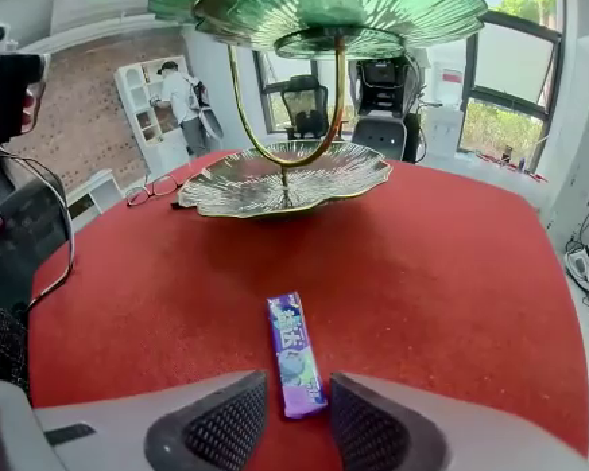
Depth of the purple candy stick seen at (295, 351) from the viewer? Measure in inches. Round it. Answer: Approx. 4 inches
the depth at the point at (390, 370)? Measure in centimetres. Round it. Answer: Approx. 9 centimetres
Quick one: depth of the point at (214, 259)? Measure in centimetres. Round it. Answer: Approx. 19 centimetres
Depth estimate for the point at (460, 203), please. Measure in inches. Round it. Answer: Approx. 9 inches
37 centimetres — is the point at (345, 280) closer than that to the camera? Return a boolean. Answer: True
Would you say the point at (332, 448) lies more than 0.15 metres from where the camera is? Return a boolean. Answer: False
